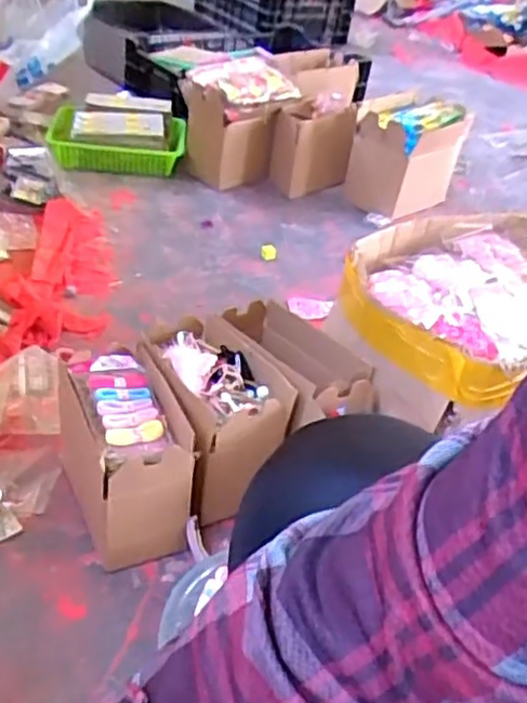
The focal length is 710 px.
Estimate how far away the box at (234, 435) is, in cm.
90.8
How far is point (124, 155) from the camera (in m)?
1.716
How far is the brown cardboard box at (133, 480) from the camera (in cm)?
87.0
